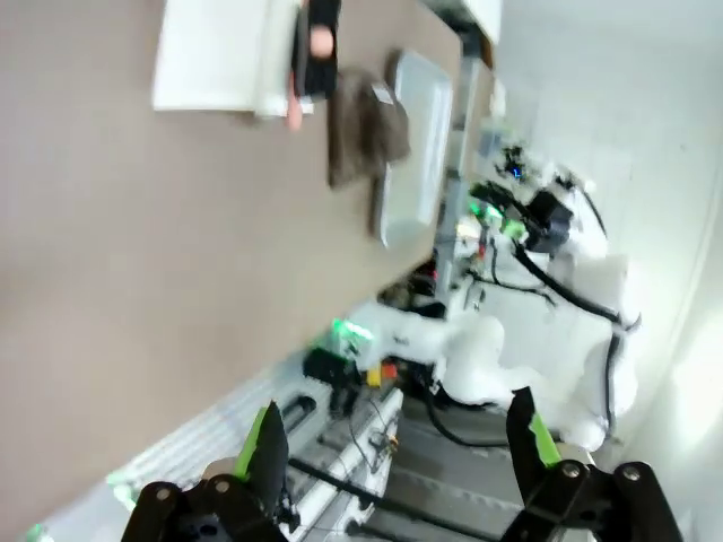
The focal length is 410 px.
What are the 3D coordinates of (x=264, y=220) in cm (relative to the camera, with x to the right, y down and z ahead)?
(-11.1, -6.5, 46.1)

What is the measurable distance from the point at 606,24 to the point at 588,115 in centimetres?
90.3

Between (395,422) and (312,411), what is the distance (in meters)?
0.500

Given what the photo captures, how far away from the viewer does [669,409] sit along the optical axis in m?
2.533

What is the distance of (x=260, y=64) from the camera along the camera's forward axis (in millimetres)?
290

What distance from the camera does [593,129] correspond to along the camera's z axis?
117.39 inches

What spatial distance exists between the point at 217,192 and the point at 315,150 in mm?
173

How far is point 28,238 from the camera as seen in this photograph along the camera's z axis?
22.0 cm

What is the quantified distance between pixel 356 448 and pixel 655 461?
2.845m

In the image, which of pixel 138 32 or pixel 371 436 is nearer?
pixel 138 32

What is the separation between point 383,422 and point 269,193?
0.982 m

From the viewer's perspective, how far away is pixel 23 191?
8.15 inches

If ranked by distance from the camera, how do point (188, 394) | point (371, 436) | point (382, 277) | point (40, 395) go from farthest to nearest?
point (371, 436), point (382, 277), point (188, 394), point (40, 395)

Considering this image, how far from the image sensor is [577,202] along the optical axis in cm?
60.7

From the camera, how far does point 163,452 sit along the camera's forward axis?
1.848ft

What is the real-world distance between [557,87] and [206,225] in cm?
362.8

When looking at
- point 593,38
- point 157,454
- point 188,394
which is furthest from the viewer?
point 593,38

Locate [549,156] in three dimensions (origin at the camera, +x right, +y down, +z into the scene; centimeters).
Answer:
(164.5, -105.7, 323.0)

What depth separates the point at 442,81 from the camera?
0.824 meters

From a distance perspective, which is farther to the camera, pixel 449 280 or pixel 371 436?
pixel 449 280

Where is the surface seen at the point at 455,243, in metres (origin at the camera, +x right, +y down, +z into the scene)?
(0.465, -0.167, 1.983)

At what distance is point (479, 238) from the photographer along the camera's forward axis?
202.2 centimetres

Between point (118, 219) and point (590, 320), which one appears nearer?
point (118, 219)
